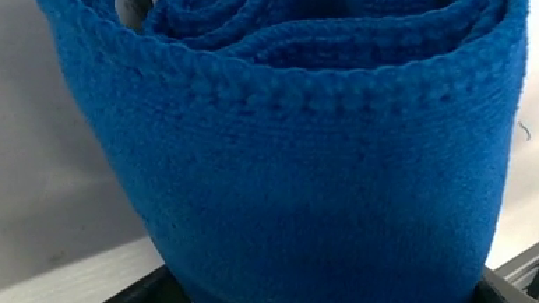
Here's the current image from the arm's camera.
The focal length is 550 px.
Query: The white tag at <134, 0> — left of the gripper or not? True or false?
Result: True
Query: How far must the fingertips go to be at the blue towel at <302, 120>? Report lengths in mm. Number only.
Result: 80
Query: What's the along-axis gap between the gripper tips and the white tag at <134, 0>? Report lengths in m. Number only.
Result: 0.014
